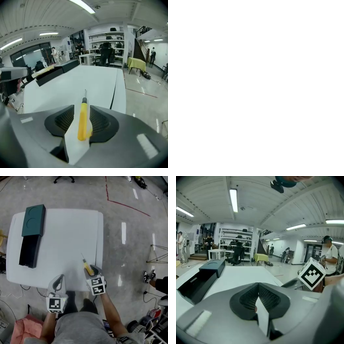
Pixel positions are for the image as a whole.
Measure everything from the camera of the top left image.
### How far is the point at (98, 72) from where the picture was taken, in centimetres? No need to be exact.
It's about 34 cm away.

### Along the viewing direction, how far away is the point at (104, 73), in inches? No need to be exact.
It's about 12 in away.

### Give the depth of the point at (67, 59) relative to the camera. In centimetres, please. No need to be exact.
I'd estimate 464 cm.

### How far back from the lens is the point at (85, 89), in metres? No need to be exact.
Looks like 0.21 m.

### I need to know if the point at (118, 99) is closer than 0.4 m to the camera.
yes

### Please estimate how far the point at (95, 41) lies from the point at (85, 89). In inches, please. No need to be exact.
Roughly 125 in in a straight line.

